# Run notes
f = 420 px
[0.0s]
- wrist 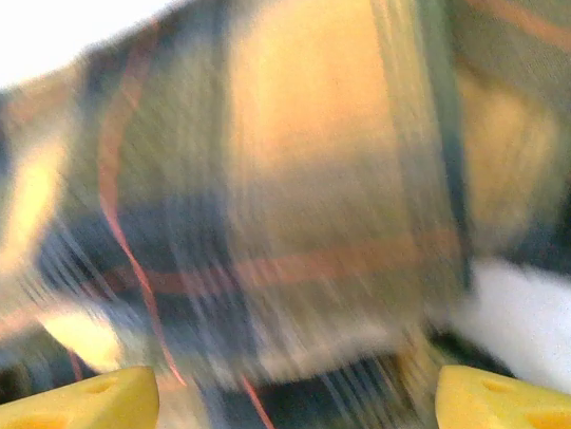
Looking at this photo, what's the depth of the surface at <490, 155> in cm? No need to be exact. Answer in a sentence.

The surface at <490, 155> lies at roughly 13 centimeters from the camera.

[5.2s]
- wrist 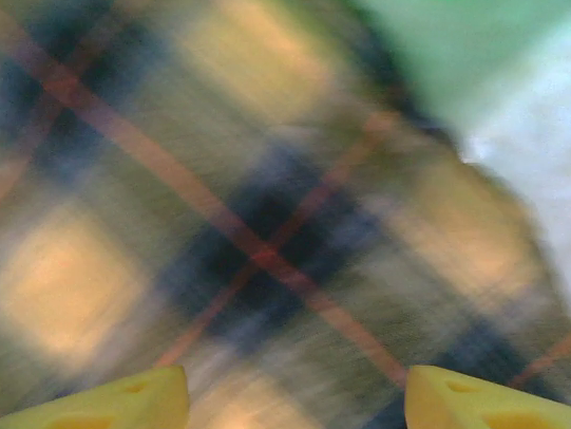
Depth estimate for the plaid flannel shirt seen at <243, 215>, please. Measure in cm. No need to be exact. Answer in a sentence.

The distance from the camera to the plaid flannel shirt seen at <243, 215> is 17 centimeters.

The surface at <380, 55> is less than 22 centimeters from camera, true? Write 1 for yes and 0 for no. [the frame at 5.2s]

1

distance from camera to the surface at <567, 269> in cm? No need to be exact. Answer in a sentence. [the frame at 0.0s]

The estimated depth of the surface at <567, 269> from the camera is 13 centimeters.

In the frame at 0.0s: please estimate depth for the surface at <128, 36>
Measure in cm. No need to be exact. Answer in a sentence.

Along the camera's viewing axis, the surface at <128, 36> is 18 centimeters out.

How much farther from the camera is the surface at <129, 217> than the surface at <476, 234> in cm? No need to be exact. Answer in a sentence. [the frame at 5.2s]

The surface at <129, 217> is farther from the camera than the surface at <476, 234> by 2 centimeters.

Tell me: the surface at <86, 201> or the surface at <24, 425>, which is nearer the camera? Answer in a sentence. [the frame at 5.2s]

Of the surface at <24, 425> and the surface at <86, 201>, the one nearer the lens is the surface at <24, 425>.

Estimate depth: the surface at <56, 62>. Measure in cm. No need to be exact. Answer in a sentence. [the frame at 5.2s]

Measured from the camera, the surface at <56, 62> is 17 centimeters away.

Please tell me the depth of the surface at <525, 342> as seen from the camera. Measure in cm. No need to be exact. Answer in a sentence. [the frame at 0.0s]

The surface at <525, 342> is at a depth of 13 centimeters.

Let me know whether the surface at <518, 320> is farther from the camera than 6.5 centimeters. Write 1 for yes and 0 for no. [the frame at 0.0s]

1

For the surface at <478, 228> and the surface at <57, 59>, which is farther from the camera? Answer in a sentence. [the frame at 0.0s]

Between the surface at <478, 228> and the surface at <57, 59>, the greater distance from the camera belongs to the surface at <57, 59>.

